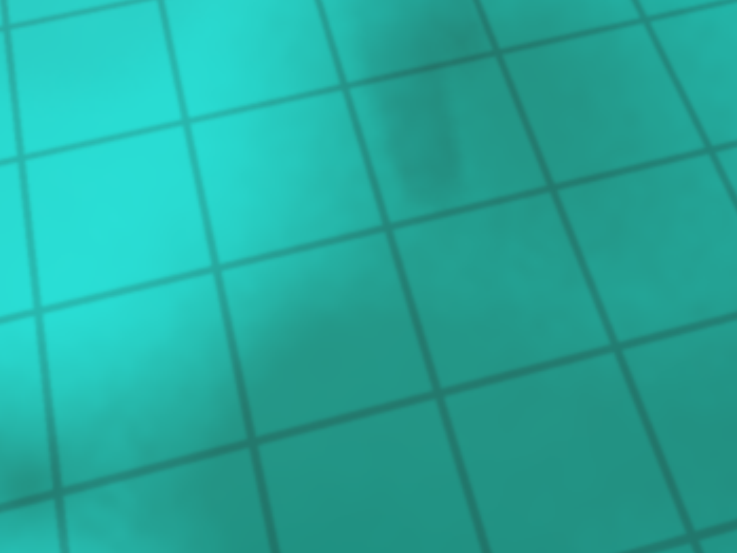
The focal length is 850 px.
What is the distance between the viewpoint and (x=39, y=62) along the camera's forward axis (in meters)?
0.19

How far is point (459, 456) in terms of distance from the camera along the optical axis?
15.5cm

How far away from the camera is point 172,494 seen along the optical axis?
152 millimetres

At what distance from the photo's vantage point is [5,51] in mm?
187
